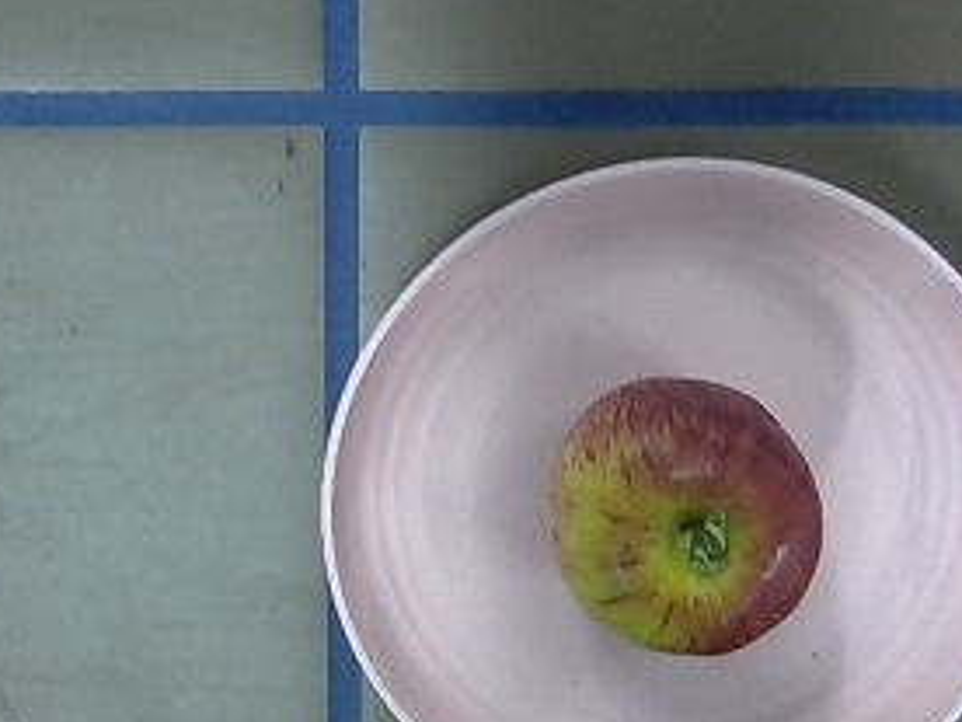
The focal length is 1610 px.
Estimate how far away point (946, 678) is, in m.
0.46
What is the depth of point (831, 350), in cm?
45.9
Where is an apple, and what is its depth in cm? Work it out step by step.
Pixel: (684, 500)
Endpoints: (686, 378), (686, 653)
Span in the image = 653 - 378 = 275 px
True span ≈ 7.0 cm
Depth = focal length × true span / span in the image = 1610 × 7.0 / 275 = 41.0 cm
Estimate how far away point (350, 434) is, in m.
0.45
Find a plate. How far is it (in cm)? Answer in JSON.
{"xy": [747, 273], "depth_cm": 45.5}
